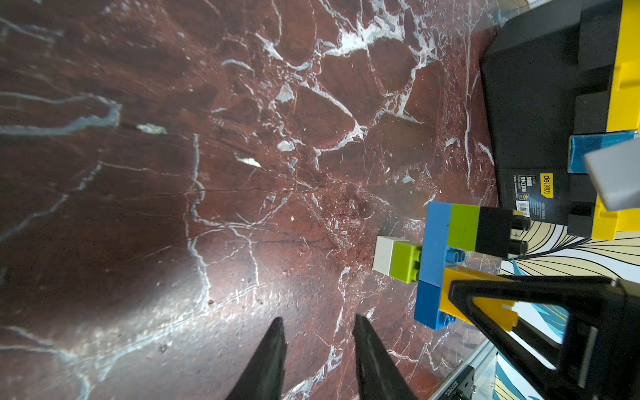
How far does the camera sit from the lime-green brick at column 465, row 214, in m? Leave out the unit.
0.173
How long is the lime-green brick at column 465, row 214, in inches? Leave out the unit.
1.3
